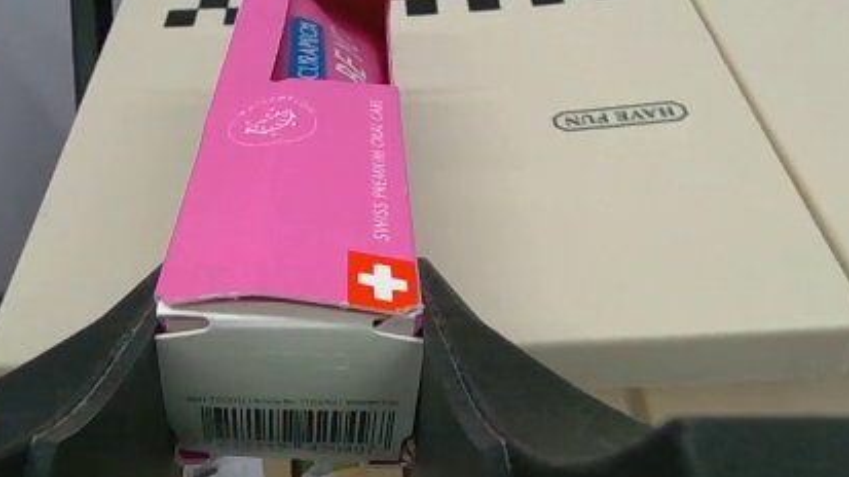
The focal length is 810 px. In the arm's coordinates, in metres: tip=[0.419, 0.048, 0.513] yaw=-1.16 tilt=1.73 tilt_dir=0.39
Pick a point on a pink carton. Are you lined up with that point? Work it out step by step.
Pink carton: pixel (292, 173)
Spot straight below the gripper: (304, 273)
Error right in the picture ≈ 0.000 m
Error up in the picture ≈ 0.001 m
Picture right, in the arm's axes = (cos(yaw), sin(yaw)) = (cos(-1.16), sin(-1.16)) = (0.399, -0.917)
Picture up, in the arm's axes = (-sin(yaw), cos(yaw)) = (0.917, 0.399)
Move = error right · picture right + error up · picture up = 0.000 · (0.399, -0.917) + 0.001 · (0.917, 0.399) = (0.001, 0.000) m
Goal = tip + move = (0.419, 0.048) + (0.001, 0.000) = (0.420, 0.048) m
Distance to move = √(0.001² + 0.000²) = 0.001 m
Lined up (within 0.02 m)? 0.001 < 0.02, so yes
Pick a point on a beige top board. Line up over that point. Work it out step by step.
Beige top board: pixel (662, 225)
Spot straight below the gripper: (304, 273)
Error right in the picture ≈ 0.092 m
Error up in the picture ≈ 0.059 m
Picture right, in the arm's axes = (cos(yaw), sin(yaw)) = (cos(-1.16), sin(-1.16)) = (0.399, -0.917)
Picture up, in the arm's axes = (-sin(yaw), cos(yaw)) = (0.917, 0.399)
Move = error right · picture right + error up · picture up = 0.092 · (0.399, -0.917) + 0.059 · (0.917, 0.399) = (0.091, -0.061) m
Goal = tip + move = (0.419, 0.048) + (0.091, -0.061) = (0.510, -0.013) m
Distance to move = √(0.091² + (-0.061)²) = 0.110 m
Lined up before the move (within 0.02 m)? 0.110 ≥ 0.02, so no
